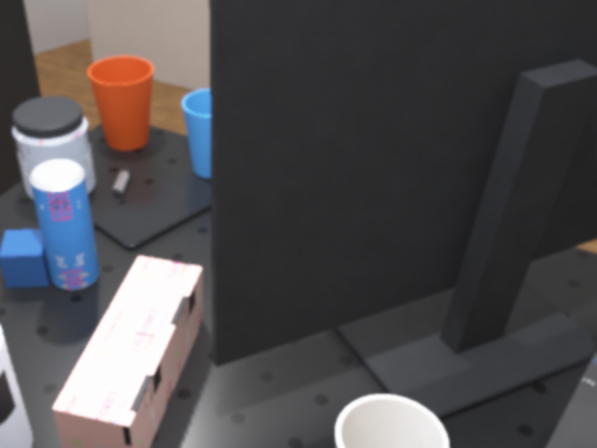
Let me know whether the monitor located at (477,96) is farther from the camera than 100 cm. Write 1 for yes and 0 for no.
0

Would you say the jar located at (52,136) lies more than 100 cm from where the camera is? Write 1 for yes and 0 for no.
0

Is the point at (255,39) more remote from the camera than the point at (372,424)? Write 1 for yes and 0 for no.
0

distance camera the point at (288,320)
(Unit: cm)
Roughly 59.0 cm from the viewpoint.

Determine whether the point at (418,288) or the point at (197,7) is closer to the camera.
Pretty sure it's the point at (418,288).

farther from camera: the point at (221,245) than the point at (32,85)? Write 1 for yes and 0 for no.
0

